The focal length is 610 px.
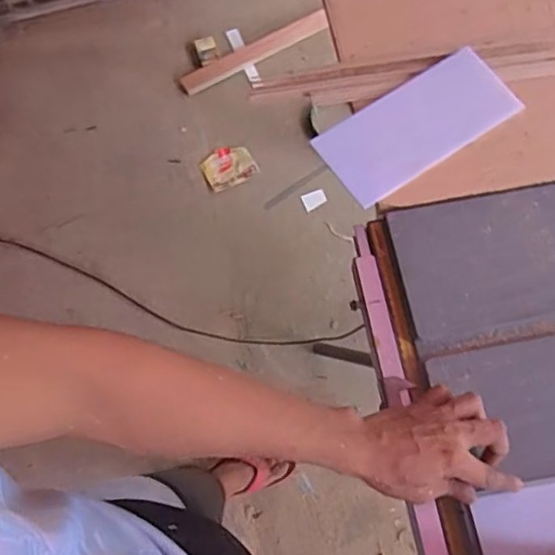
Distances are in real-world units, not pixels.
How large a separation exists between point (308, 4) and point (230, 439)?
173.2 centimetres

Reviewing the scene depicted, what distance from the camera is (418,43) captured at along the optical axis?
0.77m

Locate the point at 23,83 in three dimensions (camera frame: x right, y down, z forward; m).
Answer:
(-0.704, -0.536, 1.775)

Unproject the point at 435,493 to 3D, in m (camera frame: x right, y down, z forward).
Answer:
(0.141, 0.193, 0.528)

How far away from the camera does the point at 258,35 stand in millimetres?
1914

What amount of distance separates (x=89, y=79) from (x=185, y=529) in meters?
1.61

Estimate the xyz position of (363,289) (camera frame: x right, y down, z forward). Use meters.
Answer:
(0.095, 0.014, 0.664)

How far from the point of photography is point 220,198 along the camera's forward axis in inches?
67.00

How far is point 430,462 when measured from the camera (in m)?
0.51

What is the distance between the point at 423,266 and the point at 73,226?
1.20 m

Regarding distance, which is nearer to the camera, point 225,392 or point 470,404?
point 225,392

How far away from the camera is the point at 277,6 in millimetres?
1935

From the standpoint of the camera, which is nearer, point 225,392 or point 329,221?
point 225,392

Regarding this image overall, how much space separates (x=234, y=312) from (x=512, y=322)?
3.331 feet

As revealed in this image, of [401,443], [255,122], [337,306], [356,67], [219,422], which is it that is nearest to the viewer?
[219,422]

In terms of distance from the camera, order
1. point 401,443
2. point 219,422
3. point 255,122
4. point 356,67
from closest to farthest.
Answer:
point 219,422, point 401,443, point 356,67, point 255,122

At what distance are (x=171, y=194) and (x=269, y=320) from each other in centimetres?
44.7

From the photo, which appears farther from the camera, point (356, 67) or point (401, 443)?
point (356, 67)

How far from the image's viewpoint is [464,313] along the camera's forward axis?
62.7 centimetres

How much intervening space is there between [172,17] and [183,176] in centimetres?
57.8

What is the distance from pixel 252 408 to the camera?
0.47 metres

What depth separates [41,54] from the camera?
1.84 m

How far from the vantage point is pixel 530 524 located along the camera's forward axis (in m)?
0.55
